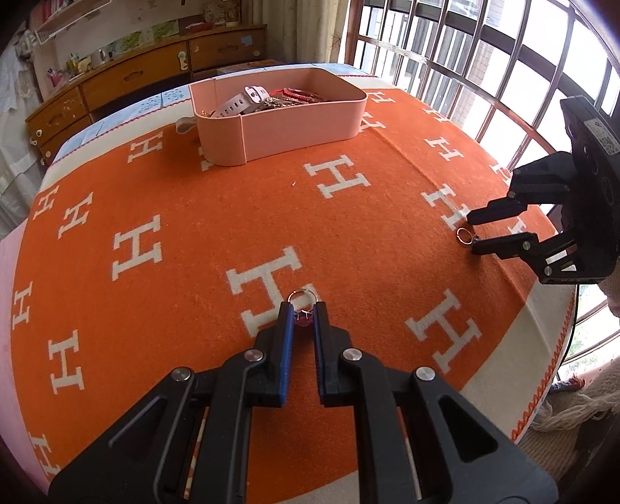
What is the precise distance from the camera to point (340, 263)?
0.496 feet

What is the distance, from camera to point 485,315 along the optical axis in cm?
13.3

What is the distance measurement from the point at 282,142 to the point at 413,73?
688 millimetres

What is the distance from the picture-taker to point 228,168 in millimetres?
197

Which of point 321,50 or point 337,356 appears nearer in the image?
point 337,356

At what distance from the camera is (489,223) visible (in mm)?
184

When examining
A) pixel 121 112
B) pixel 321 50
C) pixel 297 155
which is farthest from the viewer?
pixel 321 50

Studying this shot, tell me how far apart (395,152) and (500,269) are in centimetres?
15.9

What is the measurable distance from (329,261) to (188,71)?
1072 mm

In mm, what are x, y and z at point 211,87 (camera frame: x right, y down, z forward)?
(-111, -190, 227)

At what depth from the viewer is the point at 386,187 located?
0.195 m

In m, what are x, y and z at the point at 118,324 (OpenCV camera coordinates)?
(-0.121, 0.052, 0.114)

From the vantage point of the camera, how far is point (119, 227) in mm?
155

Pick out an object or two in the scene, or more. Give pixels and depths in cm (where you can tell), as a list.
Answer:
- pink-stone ring (303,314)
- orange blanket (193,232): 15.7 cm
- white watch (240,103): 18.2 cm
- pink tray (294,128): 19.4 cm

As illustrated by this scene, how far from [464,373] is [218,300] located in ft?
0.537

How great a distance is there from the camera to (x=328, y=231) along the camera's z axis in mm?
164

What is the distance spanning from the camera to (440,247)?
0.536ft

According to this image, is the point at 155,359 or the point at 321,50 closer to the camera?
the point at 155,359
